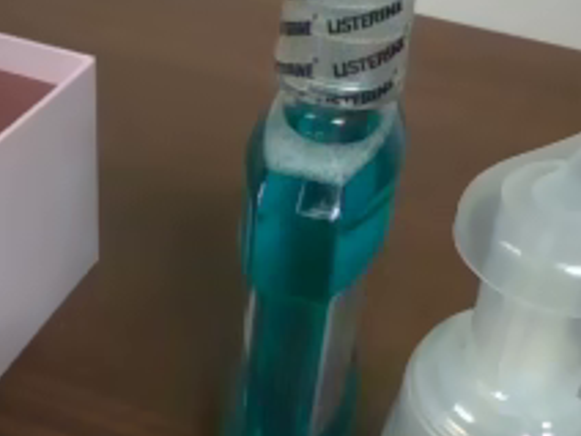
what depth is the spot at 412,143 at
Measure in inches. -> roughly 18.6 inches
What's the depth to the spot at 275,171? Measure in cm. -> roughly 20.7 centimetres
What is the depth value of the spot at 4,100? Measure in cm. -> roughly 34.3 centimetres
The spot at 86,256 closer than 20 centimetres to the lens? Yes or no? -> no
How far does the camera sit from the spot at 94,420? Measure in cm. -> roughly 31.4 centimetres
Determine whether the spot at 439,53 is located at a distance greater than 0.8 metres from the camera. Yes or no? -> no
